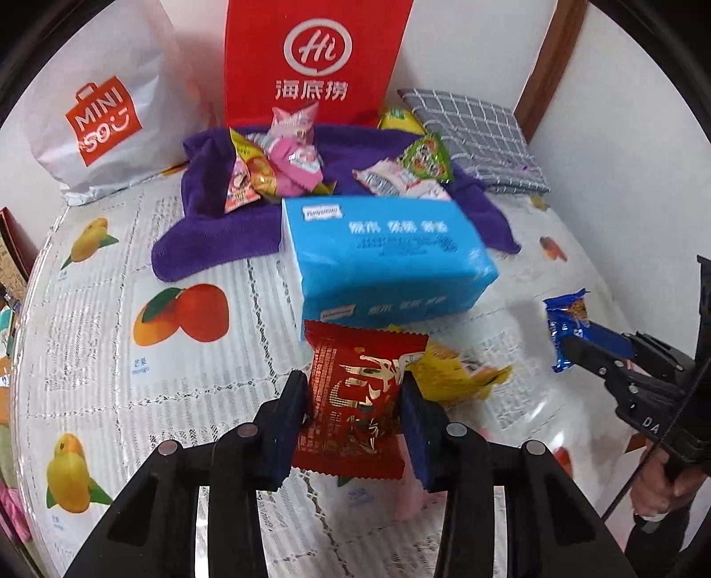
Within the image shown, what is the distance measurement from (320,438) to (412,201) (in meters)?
0.185

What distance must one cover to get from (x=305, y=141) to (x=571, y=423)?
39.4 centimetres

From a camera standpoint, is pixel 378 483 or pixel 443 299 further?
pixel 443 299

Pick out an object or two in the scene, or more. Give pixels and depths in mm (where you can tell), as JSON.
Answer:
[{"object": "purple towel", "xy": [213, 240], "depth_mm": 188}, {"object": "red snack packet", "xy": [360, 399], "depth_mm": 101}, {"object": "blue tissue pack", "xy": [387, 254], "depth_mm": 167}, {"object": "yellow packet", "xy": [453, 374], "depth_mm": 143}, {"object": "bench", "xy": [88, 319]}]

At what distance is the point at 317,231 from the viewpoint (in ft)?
0.544

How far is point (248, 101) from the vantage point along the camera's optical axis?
0.839ft

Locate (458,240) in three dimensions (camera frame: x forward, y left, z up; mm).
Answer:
(191, -81, 51)

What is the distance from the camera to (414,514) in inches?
5.25

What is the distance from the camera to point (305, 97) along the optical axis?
27.6cm

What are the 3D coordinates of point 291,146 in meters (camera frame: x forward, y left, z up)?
(0.197, 0.050, 0.137)

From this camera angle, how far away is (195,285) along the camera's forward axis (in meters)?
0.193

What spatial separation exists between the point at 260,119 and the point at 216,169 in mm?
109

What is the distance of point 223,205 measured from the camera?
0.779 feet

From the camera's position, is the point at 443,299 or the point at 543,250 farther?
the point at 543,250

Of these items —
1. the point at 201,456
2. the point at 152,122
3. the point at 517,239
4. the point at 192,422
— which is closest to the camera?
the point at 201,456

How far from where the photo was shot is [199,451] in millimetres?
66

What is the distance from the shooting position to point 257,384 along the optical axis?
167mm

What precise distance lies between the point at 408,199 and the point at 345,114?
0.223m
